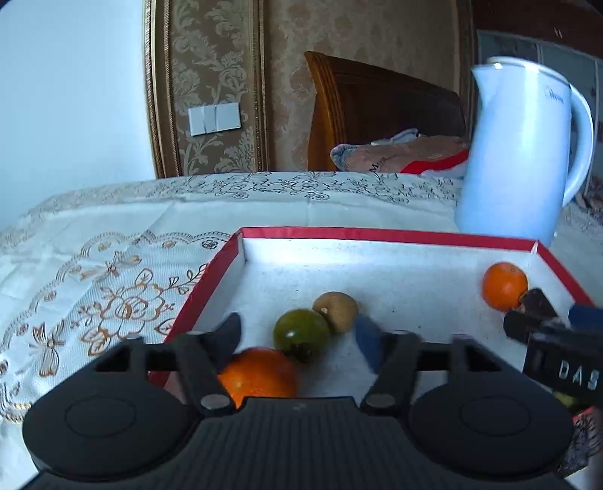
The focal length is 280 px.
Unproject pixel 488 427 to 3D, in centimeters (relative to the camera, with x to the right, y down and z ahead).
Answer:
(4.2, 3.9, 4.3)

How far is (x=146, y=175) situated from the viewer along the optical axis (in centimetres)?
75.9

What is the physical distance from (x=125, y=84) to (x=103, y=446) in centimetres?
90.1

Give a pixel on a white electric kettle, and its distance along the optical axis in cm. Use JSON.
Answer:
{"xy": [520, 166], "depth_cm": 23.2}

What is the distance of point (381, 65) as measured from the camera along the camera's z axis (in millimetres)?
1275

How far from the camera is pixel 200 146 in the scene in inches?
32.35

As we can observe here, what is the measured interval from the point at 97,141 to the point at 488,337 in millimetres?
971

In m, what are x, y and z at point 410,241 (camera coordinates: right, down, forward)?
(0.102, -0.009, 0.243)

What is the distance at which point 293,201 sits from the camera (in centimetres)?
39.7

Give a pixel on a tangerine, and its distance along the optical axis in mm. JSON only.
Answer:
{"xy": [504, 285], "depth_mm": 180}

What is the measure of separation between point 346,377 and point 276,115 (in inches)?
41.42

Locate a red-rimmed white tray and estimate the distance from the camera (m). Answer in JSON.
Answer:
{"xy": [396, 236], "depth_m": 0.245}

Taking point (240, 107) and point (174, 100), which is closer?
point (174, 100)

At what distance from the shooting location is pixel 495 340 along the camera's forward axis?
6.55 inches

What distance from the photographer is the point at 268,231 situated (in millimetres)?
249

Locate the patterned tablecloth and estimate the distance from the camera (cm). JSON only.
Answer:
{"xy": [94, 283], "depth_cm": 23.4}

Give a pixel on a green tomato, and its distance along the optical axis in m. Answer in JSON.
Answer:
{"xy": [302, 334], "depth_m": 0.155}

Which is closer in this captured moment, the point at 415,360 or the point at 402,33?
the point at 415,360

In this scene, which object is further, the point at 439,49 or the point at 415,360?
the point at 439,49

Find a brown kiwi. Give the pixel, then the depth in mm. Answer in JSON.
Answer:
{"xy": [336, 312], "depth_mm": 178}

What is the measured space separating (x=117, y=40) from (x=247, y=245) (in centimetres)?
82.1

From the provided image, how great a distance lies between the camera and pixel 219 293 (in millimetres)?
206

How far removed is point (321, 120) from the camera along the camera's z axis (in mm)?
1054
